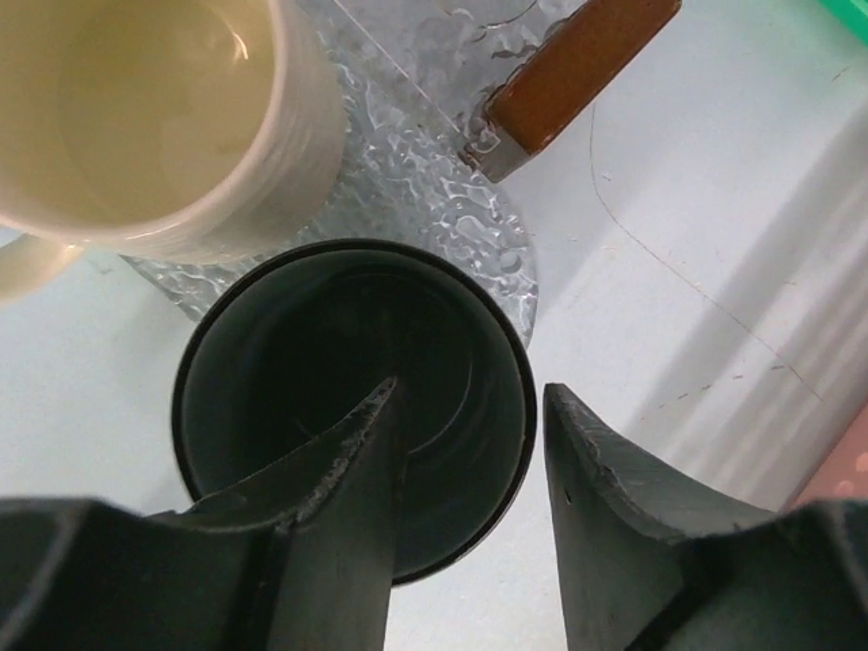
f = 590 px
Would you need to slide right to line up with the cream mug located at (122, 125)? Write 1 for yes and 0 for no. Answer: 0
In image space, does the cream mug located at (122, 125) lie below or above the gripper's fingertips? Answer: The cream mug located at (122, 125) appears above the gripper's fingertips in the 2D image.
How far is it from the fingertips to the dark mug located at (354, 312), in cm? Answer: Around 6 cm to the dark mug located at (354, 312).
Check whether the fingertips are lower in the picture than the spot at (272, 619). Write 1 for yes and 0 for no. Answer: 0.
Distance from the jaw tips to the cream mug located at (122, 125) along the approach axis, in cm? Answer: Something like 10 cm.
